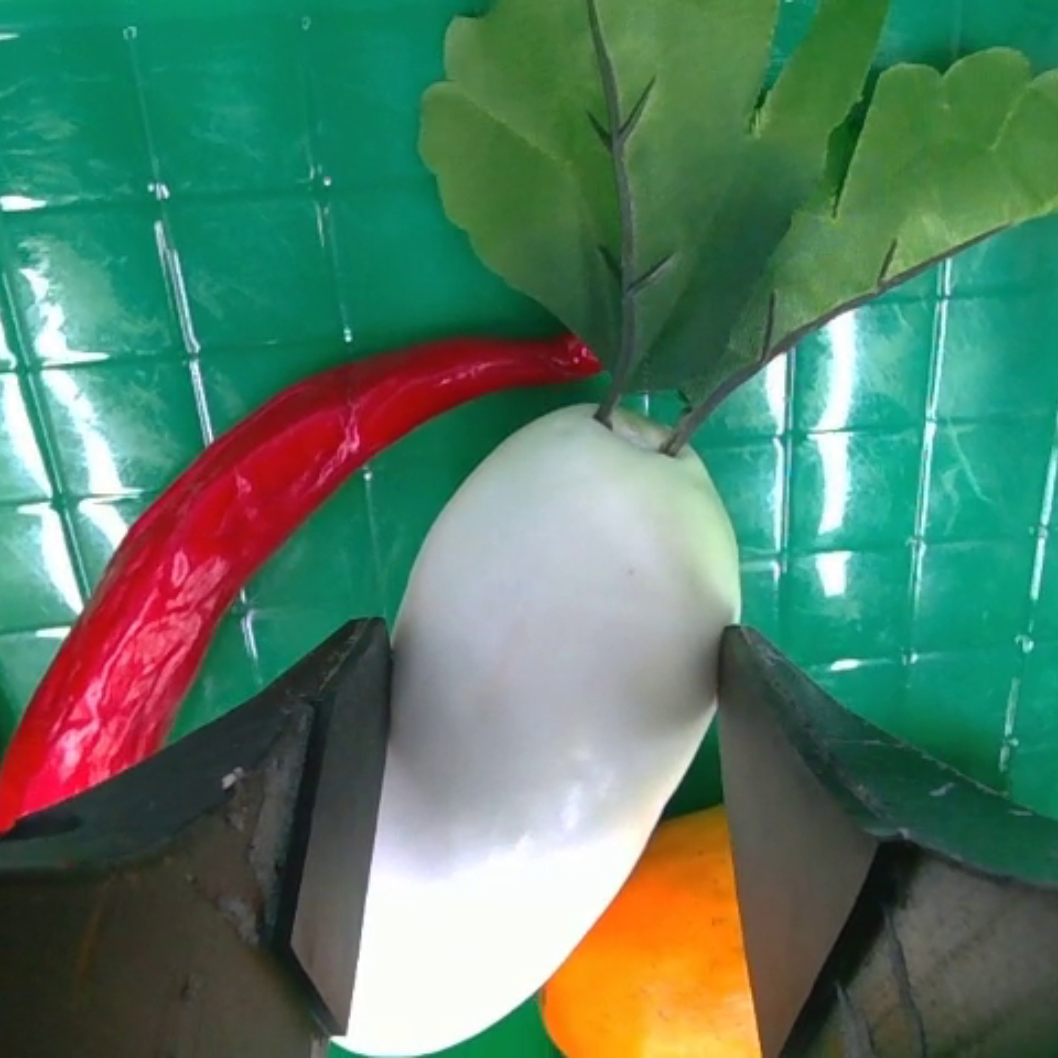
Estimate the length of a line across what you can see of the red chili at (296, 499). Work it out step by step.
Actual span ≈ 10.9 cm
Endpoints: (10, 746), (483, 339)
Apparent span = √((483 − 10)² + (746 − 339)²) = 624 px
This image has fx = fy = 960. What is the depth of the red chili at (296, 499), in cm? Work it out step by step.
Distance = focal length × actual span / apparent span = 960 × 10.9 / 624 = 16.8 cm
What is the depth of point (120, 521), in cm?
17.6
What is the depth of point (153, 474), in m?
0.17
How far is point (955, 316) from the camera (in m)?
0.18
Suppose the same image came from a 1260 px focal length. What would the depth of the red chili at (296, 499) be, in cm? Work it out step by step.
Distance = focal length × actual span / apparent span = 1260 × 10.9 / 624 = 22.0 cm
